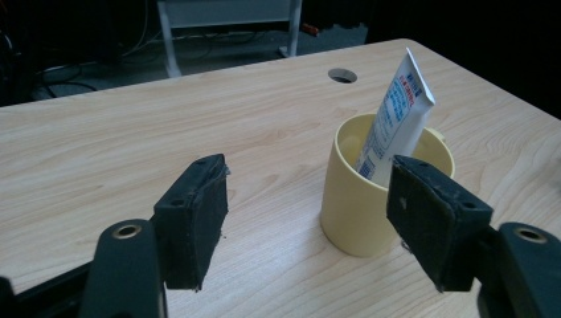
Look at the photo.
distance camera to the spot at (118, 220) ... 25.7 cm
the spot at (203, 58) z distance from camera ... 175.5 cm
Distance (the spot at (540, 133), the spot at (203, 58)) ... 168.9 cm
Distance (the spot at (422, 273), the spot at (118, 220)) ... 27.4 cm
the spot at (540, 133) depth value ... 41.7 cm
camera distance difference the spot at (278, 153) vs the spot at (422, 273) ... 9.0 cm
